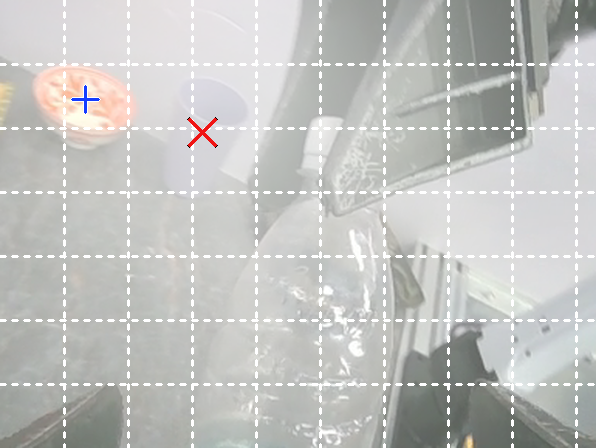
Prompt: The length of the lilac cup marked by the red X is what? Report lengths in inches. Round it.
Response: ~6 inches

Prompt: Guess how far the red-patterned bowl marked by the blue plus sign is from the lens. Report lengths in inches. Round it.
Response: ~30 inches

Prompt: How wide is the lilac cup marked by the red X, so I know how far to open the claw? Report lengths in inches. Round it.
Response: ~3 inches

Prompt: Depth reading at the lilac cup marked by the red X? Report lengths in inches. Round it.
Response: ~27 inches

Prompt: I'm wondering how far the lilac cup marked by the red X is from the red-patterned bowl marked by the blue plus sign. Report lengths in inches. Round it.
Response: ~7 inches

